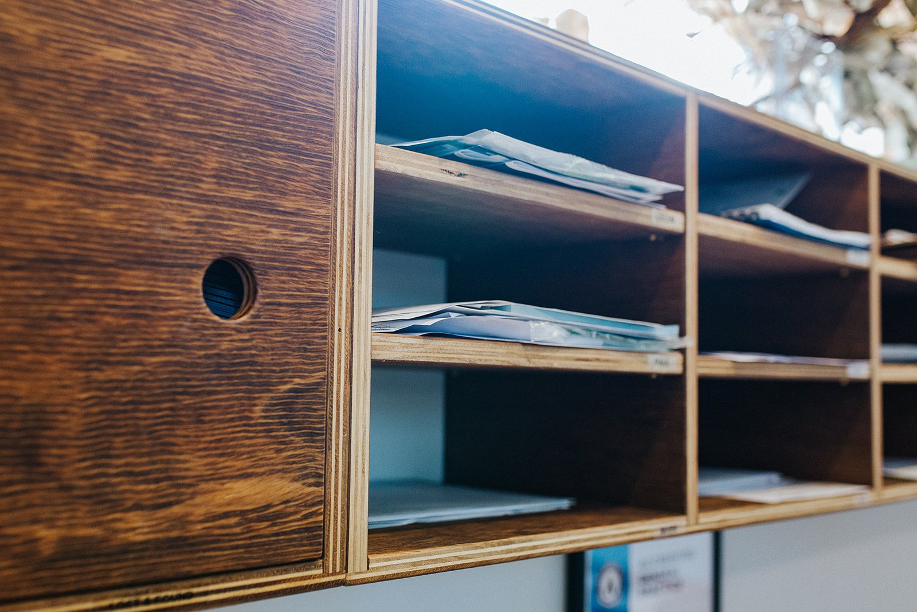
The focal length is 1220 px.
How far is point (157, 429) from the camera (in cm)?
73.9
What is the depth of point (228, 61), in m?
0.770
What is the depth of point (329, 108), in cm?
81.0
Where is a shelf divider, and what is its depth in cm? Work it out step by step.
Location: (493, 208)
Opposite edges: (375, 197), (683, 227)
Span in the image = √((683 - 375)² + (227 - 197)²) = 309 px
True span ≈ 25.0 cm
Distance from the camera = focal length × true span / span in the image = 1220 × 25.0 / 309 = 98.7 cm
